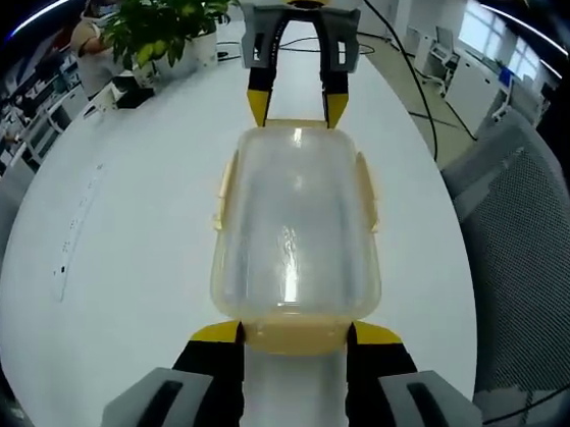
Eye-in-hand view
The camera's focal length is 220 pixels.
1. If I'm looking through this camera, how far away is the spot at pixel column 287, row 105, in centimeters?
34.7 cm.
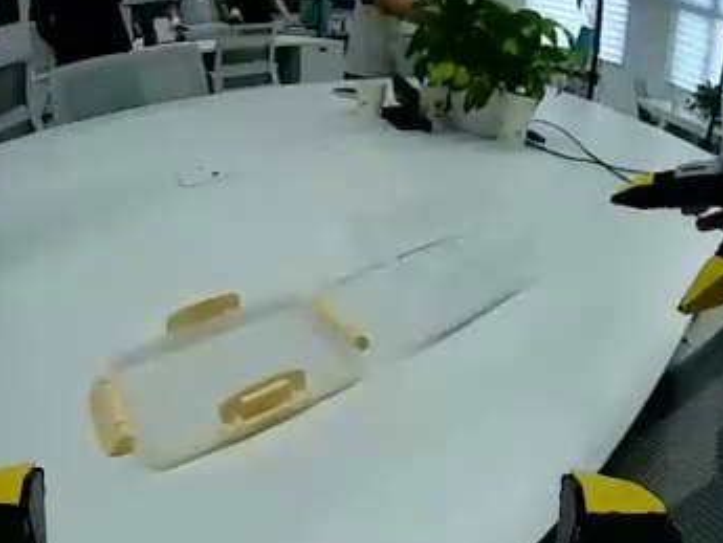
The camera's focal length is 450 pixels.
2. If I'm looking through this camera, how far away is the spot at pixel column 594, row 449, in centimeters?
26.9 cm.
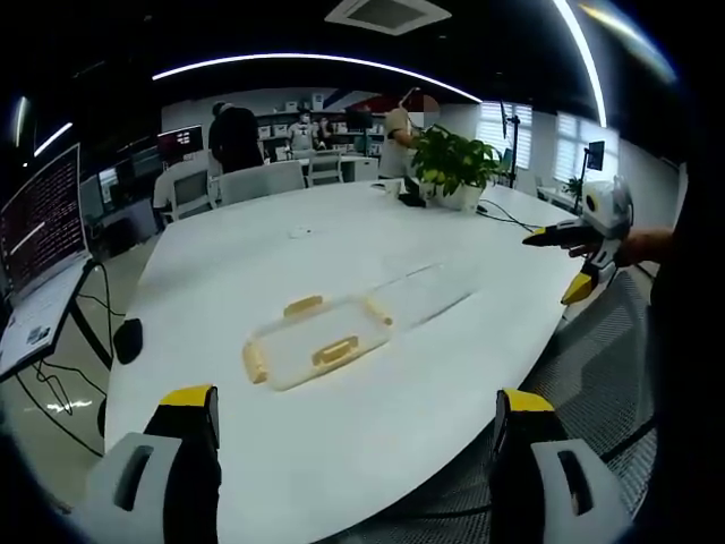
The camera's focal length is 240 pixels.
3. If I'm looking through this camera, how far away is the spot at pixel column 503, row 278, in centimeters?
44.7 cm.
